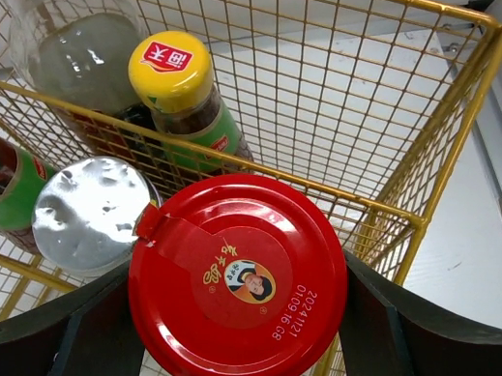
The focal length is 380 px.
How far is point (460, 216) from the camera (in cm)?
36.4
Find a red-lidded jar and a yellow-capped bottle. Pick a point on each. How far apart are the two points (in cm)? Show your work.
Red-lidded jar: pixel (238, 269), depth ≈ 11.1 cm
Yellow-capped bottle: pixel (171, 70), depth ≈ 14.6 cm
Gap across the image ≈ 7.6 cm
Depth gap = 14.6 − 11.1 = 3.5 cm
Straight-line distance = √(gap across the image² + depth gap²) = √(7.6² + 3.5²) = 8.4 cm
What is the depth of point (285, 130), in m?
0.40
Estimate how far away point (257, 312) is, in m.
0.11
